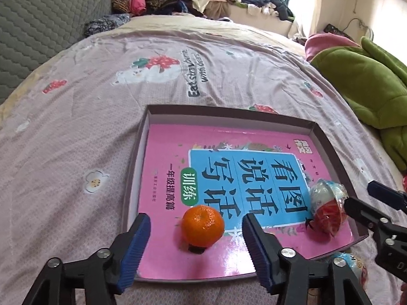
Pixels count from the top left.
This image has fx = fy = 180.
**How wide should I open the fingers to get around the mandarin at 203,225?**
4.2 cm

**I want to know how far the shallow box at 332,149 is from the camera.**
25.0 cm

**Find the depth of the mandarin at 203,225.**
15.5 cm

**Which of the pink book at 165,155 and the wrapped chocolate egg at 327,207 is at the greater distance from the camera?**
the pink book

